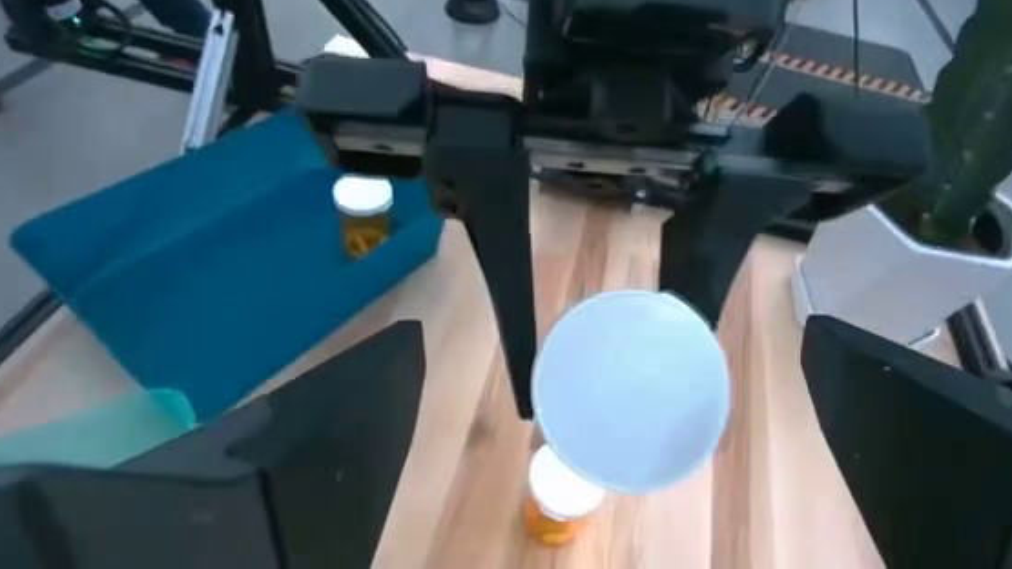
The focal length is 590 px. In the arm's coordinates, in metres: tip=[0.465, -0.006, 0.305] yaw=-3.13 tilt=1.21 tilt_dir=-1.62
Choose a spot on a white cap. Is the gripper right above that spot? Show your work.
White cap: at (363, 194)
Where the gripper would land: (573, 434)
Offset right in the image ≈ -0.127 m
Offset up in the image ≈ 0.310 m
Image right, in the arm's axes = (cos(yaw), sin(yaw)) = (cos(-3.13), sin(-3.13)) = (-1.000, -0.012)
Image up, in the arm's axes = (-sin(yaw), cos(yaw)) = (0.012, -1.000)
Move = offset right × image right + offset up × image up = -0.127 × (-1.000, -0.012) + 0.310 × (0.012, -1.000) = (0.131, -0.308) m
New position = tip + move = (0.465, -0.006) + (0.131, -0.308) = (0.596, -0.314) m
Length of the move = √(0.131² + (-0.308)²) = 0.335 m
Lined up (within 0.02 m)? 0.335 ≥ 0.02, so no
